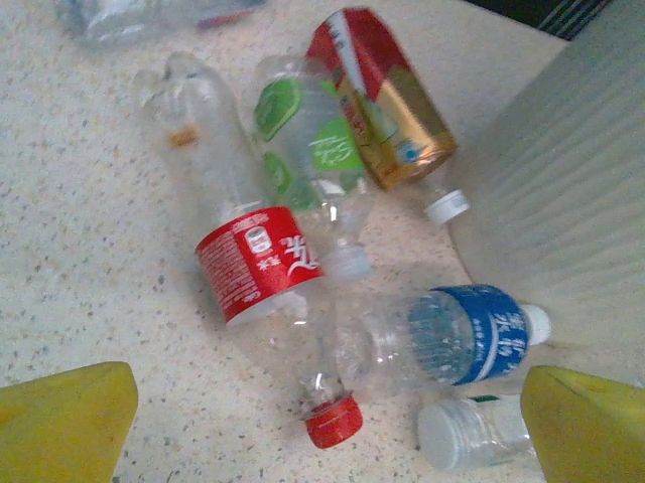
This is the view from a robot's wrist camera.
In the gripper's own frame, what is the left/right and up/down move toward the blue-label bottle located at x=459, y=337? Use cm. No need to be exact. 8cm to the right, 9cm down
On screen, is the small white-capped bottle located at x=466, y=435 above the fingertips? No
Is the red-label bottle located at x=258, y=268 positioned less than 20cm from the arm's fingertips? Yes
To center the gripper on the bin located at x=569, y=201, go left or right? Right
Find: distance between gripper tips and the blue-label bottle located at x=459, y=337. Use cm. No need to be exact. 17cm
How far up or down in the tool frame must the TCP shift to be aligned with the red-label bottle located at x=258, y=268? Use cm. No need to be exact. 3cm down
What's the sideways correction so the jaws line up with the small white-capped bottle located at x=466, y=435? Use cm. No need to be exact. 8cm to the right
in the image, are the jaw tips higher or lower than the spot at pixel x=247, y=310 Lower
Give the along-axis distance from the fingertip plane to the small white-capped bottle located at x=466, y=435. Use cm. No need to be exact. 9cm
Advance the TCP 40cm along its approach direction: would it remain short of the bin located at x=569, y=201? No
